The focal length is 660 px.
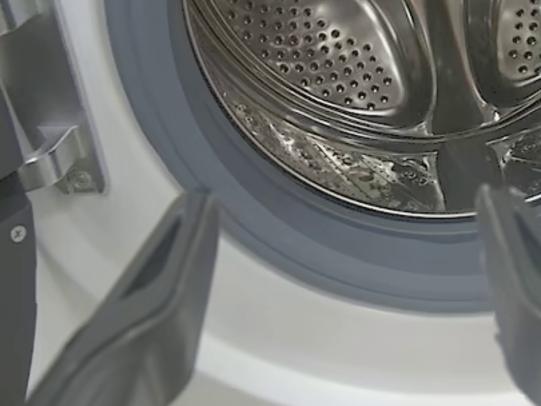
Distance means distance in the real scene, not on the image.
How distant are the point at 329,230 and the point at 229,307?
7.8 cm

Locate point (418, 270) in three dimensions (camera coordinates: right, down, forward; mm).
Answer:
(88, 41, 391)

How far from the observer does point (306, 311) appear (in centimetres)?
41.3

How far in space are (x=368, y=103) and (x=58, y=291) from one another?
44.5 cm

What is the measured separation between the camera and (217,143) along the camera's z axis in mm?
370

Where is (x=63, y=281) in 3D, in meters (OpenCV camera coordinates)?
(-0.116, 0.044, 0.397)

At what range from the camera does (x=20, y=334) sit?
1.110 feet

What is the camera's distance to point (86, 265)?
39.9 cm

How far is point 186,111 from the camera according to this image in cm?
34.8

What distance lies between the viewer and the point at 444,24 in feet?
2.229

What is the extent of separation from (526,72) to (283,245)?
1.464 feet

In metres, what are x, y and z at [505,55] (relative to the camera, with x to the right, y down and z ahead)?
(0.255, -0.161, 0.690)

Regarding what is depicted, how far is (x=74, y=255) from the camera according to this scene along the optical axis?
396mm

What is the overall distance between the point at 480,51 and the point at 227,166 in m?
0.432

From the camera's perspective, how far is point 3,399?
1.101 ft

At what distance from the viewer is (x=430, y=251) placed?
41.0 cm

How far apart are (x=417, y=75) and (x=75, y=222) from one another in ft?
1.472
